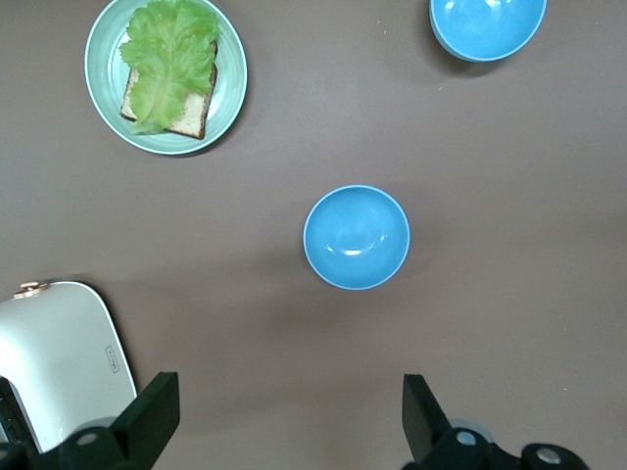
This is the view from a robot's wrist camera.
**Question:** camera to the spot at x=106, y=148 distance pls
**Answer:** 19.7in.

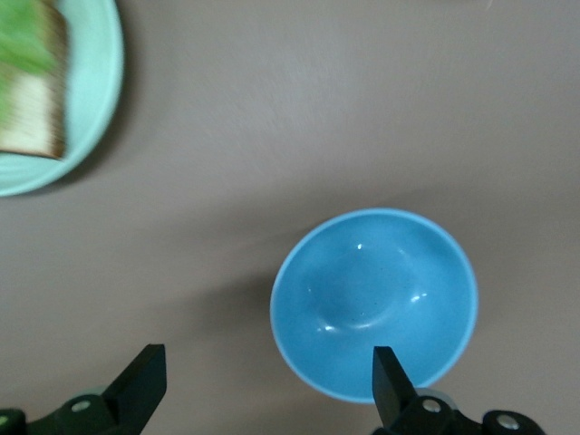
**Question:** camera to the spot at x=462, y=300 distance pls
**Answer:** 9.3in.

